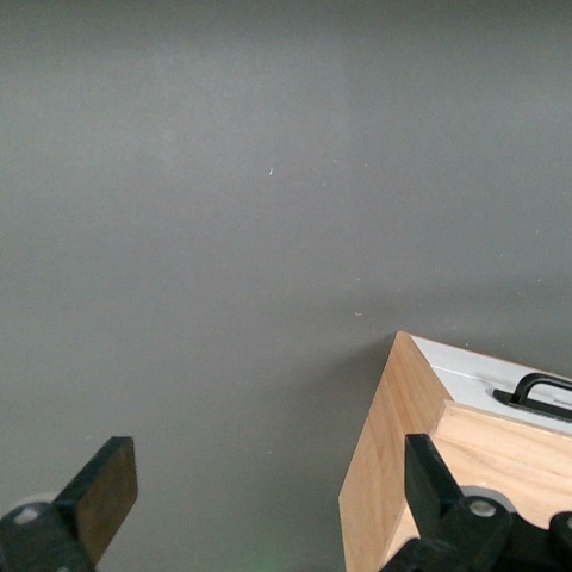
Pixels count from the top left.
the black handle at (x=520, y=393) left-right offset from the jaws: right 22 cm
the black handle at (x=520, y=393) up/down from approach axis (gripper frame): down 6 cm
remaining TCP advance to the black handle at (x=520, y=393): 27 cm
